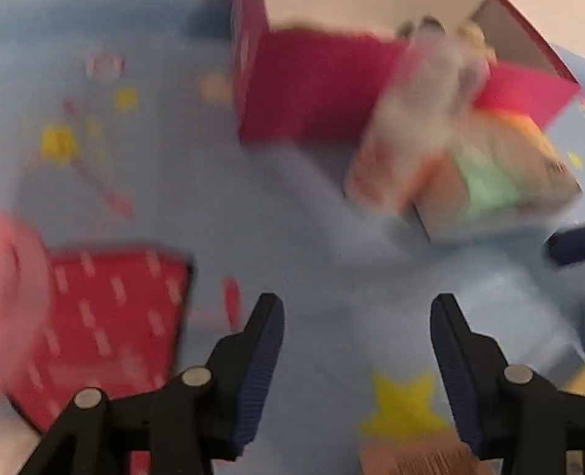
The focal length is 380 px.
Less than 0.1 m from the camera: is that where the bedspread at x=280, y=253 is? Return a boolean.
False
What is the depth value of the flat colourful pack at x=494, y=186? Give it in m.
0.193 m
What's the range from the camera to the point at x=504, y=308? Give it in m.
0.208 m
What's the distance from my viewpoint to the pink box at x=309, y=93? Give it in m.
0.214 m
